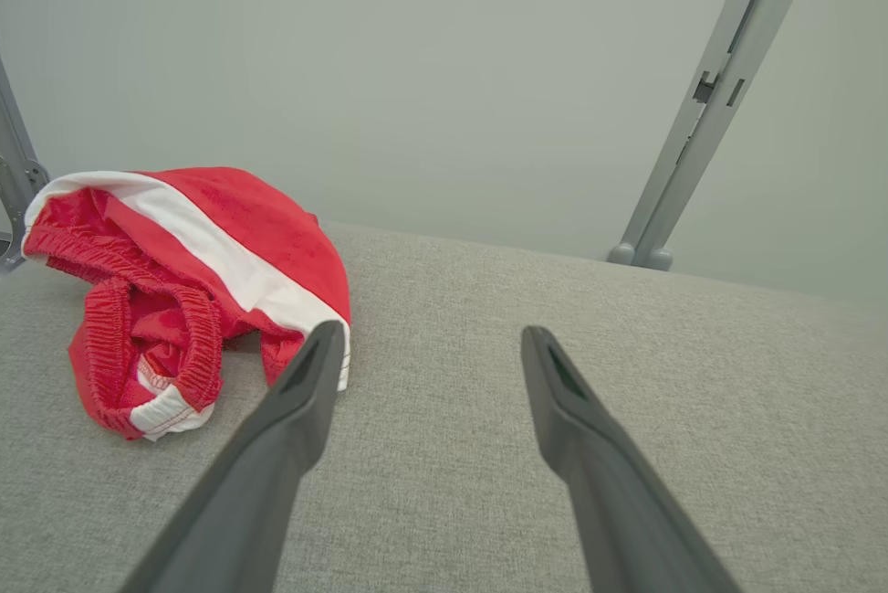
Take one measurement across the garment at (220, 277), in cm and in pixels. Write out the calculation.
Real span ≈ 13.6 cm
Edges: (85, 314), (333, 248)
Span in pixels = √((333 − 85)² + (314 − 248)²) = 257 px
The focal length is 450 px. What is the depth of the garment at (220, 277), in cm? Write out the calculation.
Depth = focal length × real span ÷ span in pixels = 450 × 13.6 ÷ 257 = 23.8 cm
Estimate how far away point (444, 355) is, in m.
0.273
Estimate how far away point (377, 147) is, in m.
0.632
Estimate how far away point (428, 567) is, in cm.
18.2
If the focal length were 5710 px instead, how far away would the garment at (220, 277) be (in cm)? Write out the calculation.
Depth = focal length × real span ÷ span in pixels = 5710 × 13.6 ÷ 257 = 302.2 cm
